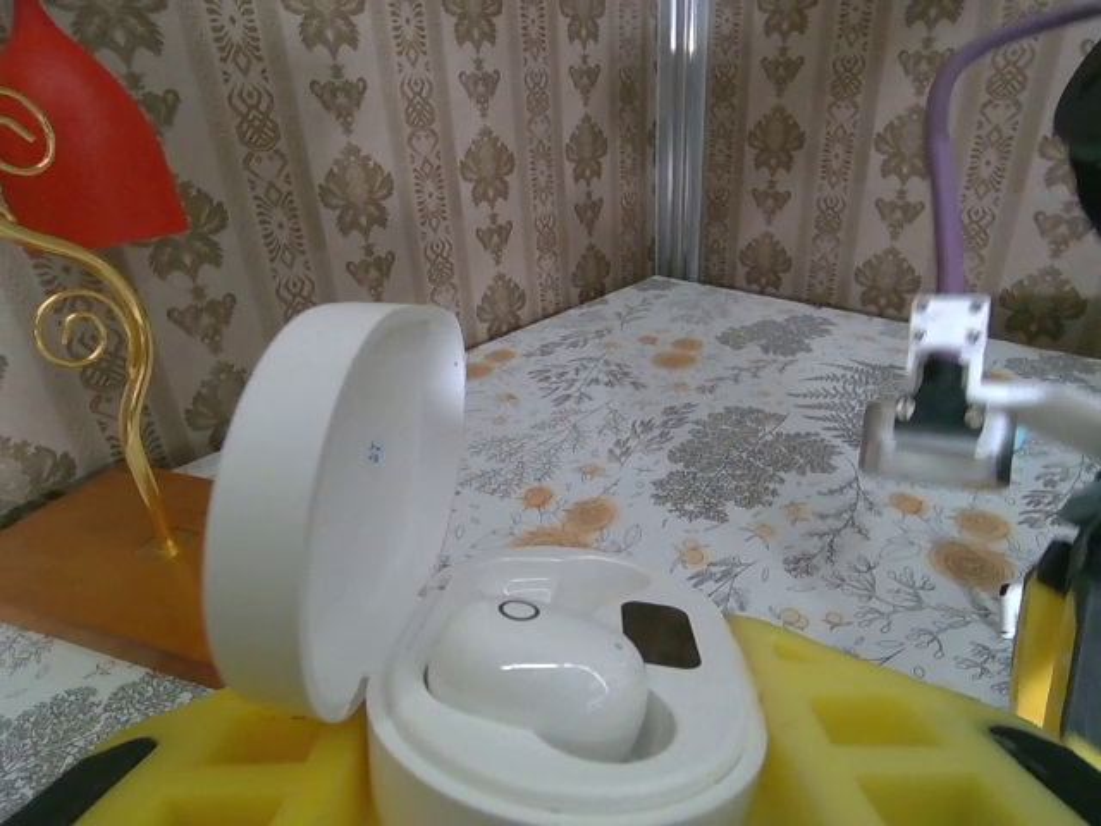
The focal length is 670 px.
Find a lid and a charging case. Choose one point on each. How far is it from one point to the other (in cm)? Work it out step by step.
Lid: at (284, 558), depth ≈ 4.8 cm
Charging case: at (327, 400), depth ≈ 5.3 cm
Offset across the image ≈ 1.2 cm
Depth offset = 5.3 − 4.8 = 0.5 cm
Straight-line distance = √(offset across the image² + depth offset²) = √(1.2² + 0.5²) = 1.3 cm
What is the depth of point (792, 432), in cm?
47.5
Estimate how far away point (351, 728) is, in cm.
6.4
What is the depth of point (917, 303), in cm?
19.8
